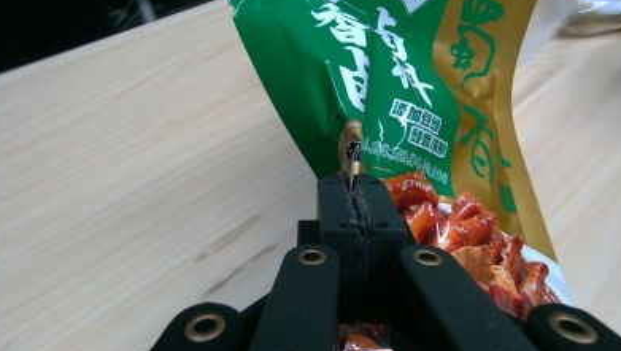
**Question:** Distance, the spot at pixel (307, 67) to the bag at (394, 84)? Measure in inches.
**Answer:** ~1.4 in

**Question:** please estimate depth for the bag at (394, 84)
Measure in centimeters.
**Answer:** ~13.1 cm

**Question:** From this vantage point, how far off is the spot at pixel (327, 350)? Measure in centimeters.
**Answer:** ~4.9 cm

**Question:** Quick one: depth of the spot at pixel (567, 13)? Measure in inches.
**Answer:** ~14.9 in

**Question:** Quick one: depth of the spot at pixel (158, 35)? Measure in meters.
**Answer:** ~0.405 m

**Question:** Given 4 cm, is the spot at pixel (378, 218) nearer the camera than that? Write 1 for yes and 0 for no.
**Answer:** 0

